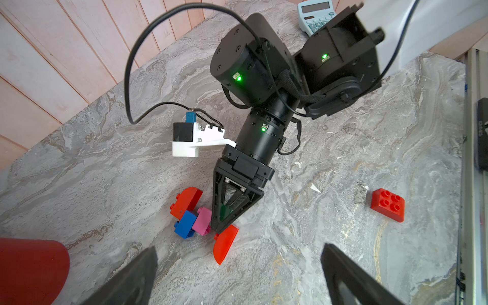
<question>Advance the TCP 5 cm along its approach direction: would it remain short of the blue brick located at x=185, y=225? Reply YES or NO.</question>
<answer>YES</answer>
<question>Relative to the TCP, is the blue brick located at x=185, y=225 off to the right? Reply YES or NO.</question>
<answer>NO</answer>
